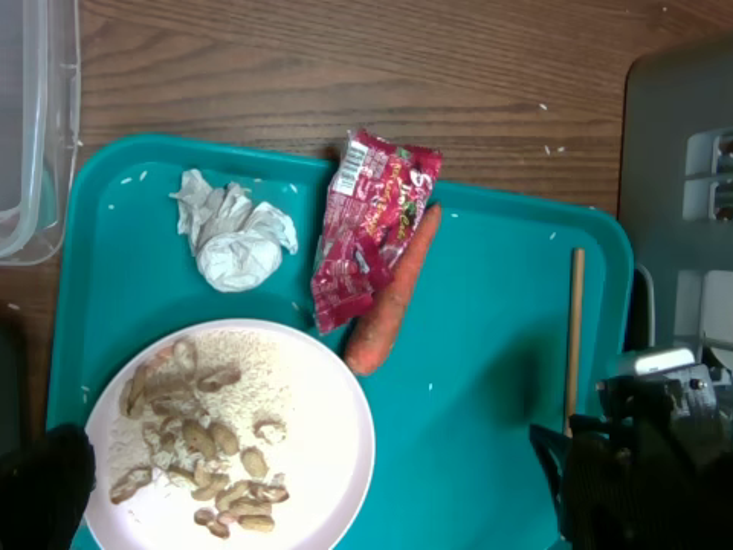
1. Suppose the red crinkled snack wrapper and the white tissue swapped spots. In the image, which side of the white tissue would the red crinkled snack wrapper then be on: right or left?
left
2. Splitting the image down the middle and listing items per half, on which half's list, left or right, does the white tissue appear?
left
